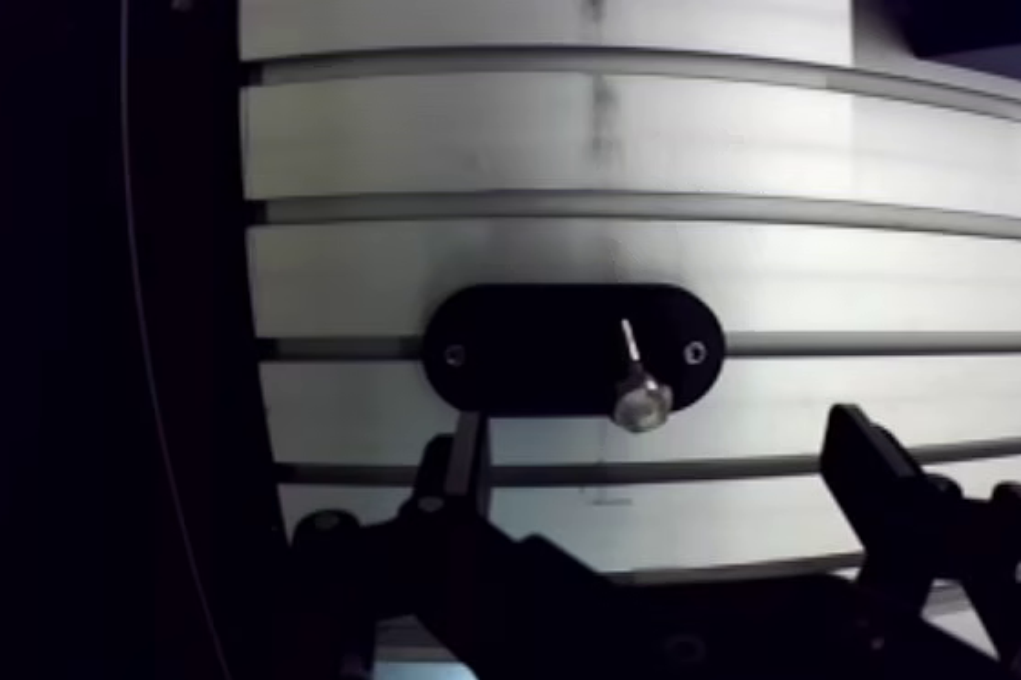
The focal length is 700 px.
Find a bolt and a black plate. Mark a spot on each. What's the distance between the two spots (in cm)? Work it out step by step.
Bolt: pixel (639, 392), depth: about 19.5 cm
Black plate: pixel (498, 350), depth: about 23.1 cm
Offset across the image: about 4.3 cm
Depth offset = 23.1 - 19.5 = 3.6 cm
Straight-line distance = sqrt(offset across the image^2 + depth offset^2) = sqrt(4.3^2 + 3.6^2) = 5.6 cm
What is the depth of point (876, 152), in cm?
23.0
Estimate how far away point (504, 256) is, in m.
0.237
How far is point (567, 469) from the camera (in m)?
0.264
